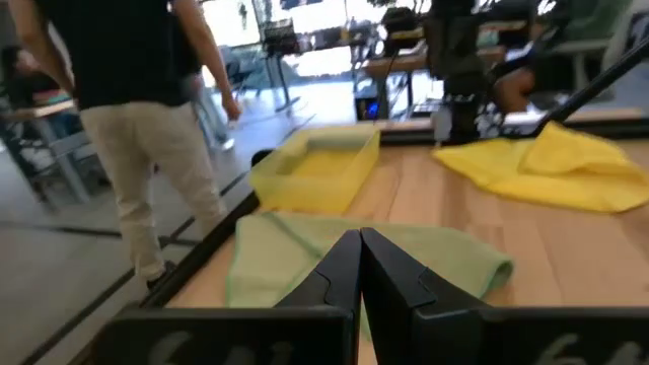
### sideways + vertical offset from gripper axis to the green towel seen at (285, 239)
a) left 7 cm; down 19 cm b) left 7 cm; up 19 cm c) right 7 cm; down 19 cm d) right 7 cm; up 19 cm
a

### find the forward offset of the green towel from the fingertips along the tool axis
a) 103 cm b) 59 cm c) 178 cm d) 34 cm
d

